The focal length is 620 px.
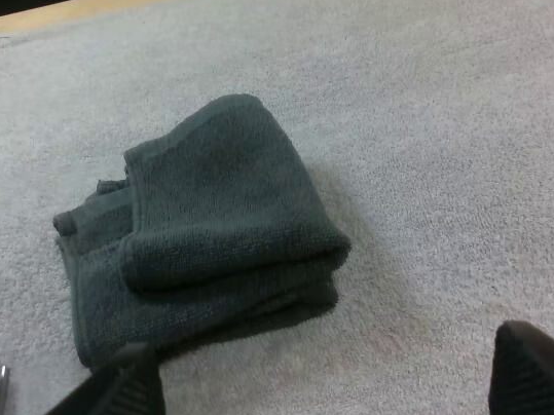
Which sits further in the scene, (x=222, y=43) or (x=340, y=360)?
(x=222, y=43)

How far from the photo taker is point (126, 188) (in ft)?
1.394

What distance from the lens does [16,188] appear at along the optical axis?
18.38 inches

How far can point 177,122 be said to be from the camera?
0.489m

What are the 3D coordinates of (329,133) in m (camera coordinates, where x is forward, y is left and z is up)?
(0.451, -0.038, 0.054)

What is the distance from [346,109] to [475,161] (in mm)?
105

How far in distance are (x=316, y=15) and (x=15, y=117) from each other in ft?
0.880

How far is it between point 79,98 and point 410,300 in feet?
1.096

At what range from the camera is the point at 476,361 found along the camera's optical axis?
12.45 inches

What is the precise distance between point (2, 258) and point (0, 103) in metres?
0.187

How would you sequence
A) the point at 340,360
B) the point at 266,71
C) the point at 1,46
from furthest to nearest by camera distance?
the point at 1,46, the point at 266,71, the point at 340,360

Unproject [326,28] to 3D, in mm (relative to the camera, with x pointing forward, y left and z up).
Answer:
(541, -42, 153)

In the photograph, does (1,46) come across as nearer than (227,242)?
No

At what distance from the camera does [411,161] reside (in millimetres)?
418

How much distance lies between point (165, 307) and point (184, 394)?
0.048m

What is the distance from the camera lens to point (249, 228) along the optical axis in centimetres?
34.7

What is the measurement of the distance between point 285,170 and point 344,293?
0.273 ft

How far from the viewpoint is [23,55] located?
0.599 meters

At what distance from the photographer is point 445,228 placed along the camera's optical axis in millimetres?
376

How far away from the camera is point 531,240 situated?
14.17 inches

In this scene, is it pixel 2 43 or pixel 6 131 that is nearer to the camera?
pixel 6 131

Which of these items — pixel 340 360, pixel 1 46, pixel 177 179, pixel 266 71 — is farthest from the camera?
pixel 1 46

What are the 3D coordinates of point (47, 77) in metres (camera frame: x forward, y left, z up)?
(0.564, 0.201, 0.114)
